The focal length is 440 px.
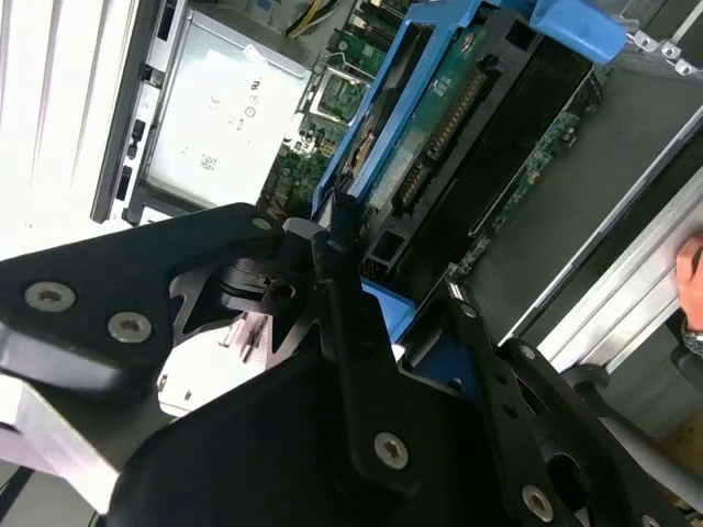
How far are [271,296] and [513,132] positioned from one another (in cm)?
7.7

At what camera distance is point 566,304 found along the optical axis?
1.127 feet

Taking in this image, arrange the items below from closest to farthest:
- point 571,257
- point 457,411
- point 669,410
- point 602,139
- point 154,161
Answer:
point 457,411
point 154,161
point 571,257
point 602,139
point 669,410

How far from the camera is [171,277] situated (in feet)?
0.278

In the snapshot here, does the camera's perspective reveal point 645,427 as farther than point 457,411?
Yes

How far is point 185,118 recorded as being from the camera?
0.283m

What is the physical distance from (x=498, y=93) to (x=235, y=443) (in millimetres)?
100

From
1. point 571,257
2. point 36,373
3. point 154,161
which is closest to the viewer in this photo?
point 36,373

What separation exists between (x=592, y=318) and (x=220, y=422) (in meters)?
0.617

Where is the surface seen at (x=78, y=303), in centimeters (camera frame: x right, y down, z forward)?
(-4.3, 0.7, 6.9)

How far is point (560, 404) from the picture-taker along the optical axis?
106 mm

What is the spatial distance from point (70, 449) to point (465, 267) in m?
0.477

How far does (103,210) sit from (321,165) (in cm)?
21.3

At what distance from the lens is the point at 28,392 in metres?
0.064

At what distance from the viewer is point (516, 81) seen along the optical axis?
109 millimetres

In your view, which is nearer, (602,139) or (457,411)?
(457,411)

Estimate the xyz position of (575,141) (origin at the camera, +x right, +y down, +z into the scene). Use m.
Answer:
(0.218, -0.116, 0.419)

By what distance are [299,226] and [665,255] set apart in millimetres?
564

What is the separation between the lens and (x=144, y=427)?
0.218ft

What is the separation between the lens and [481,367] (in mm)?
99

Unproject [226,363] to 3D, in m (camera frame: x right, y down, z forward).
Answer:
(-0.170, 0.144, 0.602)

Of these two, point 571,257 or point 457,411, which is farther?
point 571,257

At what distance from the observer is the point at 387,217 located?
0.127 metres
